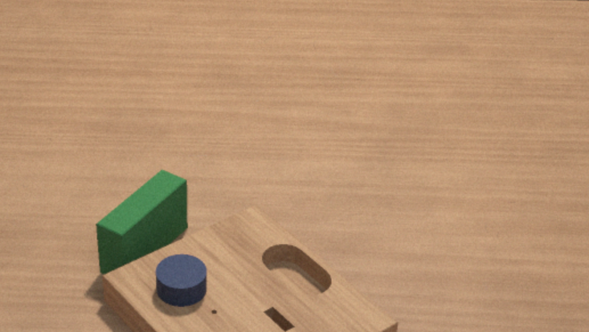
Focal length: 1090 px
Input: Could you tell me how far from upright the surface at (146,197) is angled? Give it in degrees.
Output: 90
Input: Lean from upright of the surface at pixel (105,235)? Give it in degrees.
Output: 1
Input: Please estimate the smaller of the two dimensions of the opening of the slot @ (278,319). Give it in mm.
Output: 9
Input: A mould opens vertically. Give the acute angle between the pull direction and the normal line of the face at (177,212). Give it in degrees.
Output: 90
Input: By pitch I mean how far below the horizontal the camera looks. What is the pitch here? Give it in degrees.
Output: 36
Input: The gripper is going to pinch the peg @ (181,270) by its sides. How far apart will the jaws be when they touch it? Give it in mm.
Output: 35
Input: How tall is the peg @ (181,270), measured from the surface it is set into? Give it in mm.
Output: 17
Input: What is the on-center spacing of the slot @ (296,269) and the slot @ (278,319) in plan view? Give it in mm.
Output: 53
